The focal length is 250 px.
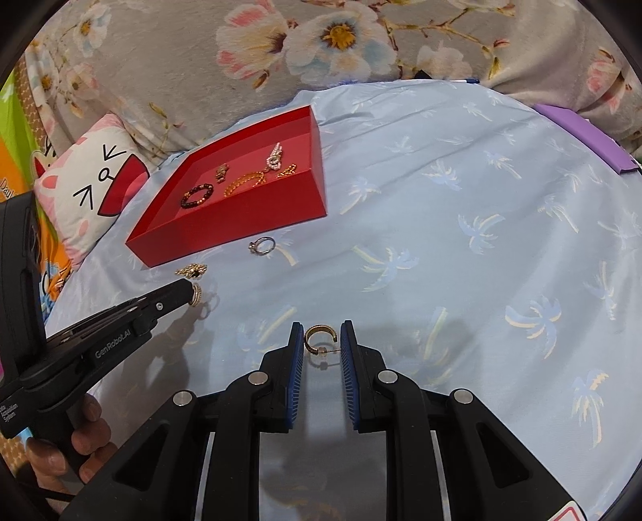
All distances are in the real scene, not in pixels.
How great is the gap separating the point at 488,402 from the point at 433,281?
85mm

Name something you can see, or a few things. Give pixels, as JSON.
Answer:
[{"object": "gold hoop earring", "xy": [196, 293]}]

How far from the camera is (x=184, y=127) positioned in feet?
1.651

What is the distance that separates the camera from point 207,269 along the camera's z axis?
224 millimetres

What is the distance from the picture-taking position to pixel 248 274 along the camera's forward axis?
0.667 ft

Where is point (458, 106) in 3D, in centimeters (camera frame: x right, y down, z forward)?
(21.3, -25.8, 28.5)

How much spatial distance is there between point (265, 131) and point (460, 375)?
41.8cm

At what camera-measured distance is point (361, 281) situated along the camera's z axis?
0.168m

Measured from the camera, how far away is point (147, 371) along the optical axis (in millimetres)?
166

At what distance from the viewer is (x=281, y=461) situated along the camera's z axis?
10.5 centimetres

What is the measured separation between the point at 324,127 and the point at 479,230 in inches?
12.18

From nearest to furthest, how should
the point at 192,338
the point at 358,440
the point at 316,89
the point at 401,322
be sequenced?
the point at 358,440
the point at 401,322
the point at 192,338
the point at 316,89

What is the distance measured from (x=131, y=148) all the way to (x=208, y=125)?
24.3cm

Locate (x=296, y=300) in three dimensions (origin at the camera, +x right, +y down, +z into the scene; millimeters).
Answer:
(-19, 22, 173)

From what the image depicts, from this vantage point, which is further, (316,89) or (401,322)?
(316,89)

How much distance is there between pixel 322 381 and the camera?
13.2 centimetres

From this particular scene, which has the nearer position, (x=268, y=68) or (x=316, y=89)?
(x=268, y=68)

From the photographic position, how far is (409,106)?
0.314 m
